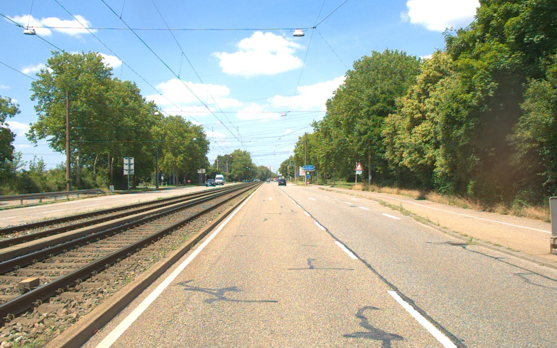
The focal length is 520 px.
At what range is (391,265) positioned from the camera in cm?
997

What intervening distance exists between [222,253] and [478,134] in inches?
603

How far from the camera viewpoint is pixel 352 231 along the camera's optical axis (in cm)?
1640

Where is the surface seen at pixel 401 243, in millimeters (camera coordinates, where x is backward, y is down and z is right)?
(-13447, 1719, 3199)

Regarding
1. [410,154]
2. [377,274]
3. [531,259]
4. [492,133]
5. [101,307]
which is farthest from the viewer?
[410,154]

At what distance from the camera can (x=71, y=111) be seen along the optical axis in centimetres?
6229

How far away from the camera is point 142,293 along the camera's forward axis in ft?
23.1

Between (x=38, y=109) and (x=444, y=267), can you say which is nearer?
(x=444, y=267)

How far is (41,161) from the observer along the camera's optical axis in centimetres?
5380

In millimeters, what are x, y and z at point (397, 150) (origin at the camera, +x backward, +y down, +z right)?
(-44415, -1938, 10186)

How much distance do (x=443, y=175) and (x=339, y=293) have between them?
27.7 m

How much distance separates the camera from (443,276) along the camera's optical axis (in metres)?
8.82

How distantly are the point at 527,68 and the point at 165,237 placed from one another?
49.9 ft

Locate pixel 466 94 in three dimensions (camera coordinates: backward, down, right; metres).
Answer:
(-22.87, -3.36, 8.31)

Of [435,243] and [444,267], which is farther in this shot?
[435,243]

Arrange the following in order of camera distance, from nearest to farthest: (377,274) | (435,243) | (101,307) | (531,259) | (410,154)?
(101,307), (377,274), (531,259), (435,243), (410,154)

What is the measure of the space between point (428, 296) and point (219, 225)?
37.4ft

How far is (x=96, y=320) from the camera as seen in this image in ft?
18.1

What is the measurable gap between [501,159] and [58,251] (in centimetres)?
2125

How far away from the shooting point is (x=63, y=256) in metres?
10.8

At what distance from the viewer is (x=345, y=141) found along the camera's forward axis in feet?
237

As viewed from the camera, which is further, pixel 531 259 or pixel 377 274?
pixel 531 259

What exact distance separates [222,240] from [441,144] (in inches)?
767
